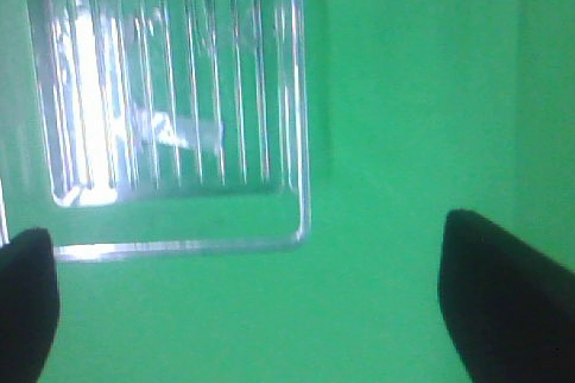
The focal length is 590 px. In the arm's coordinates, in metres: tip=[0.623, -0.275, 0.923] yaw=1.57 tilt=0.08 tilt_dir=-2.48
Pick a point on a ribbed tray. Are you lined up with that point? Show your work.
Ribbed tray: at (143, 46)
Going straight down, the gripper lands at: (247, 61)
Offset right in the picture: about -0.051 m
Offset up in the picture: about 0.007 m
Picture right, in the arm's axes = (cos(yaw), sin(yaw)) = (cos(1.57), sin(1.57)) = (0.001, 1.000)
Picture up, in the arm's axes = (-sin(yaw), cos(yaw)) = (-1.000, 0.001)
Move = offset right * picture right + offset up * picture up = -0.051 * (0.001, 1.000) + 0.007 * (-1.000, 0.001) = (-0.007, -0.051) m
Target = tip + move = (0.623, -0.275) + (-0.007, -0.051) = (0.616, -0.326) m
Length of the move = sqrt((-0.007)^2 + (-0.051)^2) = 0.051 m
Lined up (within 0.02 m)? 0.051 >= 0.02, so no
